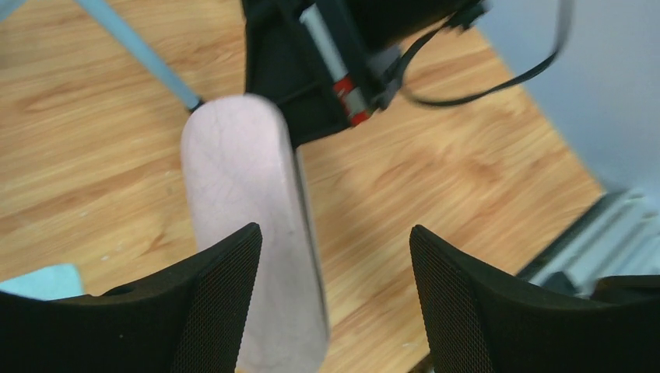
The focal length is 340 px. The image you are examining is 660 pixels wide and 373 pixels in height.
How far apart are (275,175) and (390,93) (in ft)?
0.216

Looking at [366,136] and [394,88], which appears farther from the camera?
[366,136]

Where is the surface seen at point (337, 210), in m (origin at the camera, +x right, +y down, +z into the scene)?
(0.001, 0.021, 0.330)

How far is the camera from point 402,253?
1.096 feet

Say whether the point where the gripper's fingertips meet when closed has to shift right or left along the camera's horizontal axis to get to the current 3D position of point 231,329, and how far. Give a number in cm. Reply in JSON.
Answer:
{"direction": "left", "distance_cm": 3.4}

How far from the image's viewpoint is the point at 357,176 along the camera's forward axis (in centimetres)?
35.0

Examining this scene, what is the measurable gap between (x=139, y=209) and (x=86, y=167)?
0.057 meters

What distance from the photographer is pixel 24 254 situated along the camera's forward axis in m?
0.244

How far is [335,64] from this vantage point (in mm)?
135

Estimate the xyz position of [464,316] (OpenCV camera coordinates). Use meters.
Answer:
(0.034, 0.033, 0.088)

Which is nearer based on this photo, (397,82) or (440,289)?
(440,289)

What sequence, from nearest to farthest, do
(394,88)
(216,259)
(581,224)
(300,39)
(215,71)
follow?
1. (216,259)
2. (300,39)
3. (394,88)
4. (215,71)
5. (581,224)

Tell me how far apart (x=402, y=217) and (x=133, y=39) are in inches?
10.83

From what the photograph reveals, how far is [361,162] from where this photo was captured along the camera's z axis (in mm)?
357

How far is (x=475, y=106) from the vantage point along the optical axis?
1.448 ft

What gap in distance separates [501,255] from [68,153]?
1.405 feet

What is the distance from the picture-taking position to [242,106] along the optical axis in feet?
0.563

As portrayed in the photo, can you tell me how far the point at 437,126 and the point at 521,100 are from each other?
0.163 meters

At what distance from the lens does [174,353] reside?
0.235ft

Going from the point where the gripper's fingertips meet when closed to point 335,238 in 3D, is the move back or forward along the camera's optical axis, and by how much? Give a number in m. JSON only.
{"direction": "forward", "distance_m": 0.170}

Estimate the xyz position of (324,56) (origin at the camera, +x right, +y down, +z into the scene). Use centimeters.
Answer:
(-0.4, -5.4, 13.5)

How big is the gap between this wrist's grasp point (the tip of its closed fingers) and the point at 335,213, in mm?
179

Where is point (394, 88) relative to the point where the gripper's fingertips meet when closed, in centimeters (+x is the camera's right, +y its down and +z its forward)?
(2.9, -6.7, 1.1)

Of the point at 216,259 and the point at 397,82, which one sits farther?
the point at 397,82

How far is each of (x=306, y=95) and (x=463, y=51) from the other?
1.305 feet

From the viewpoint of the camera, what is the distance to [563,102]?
19.33 inches

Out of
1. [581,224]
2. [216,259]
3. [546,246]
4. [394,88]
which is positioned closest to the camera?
[216,259]
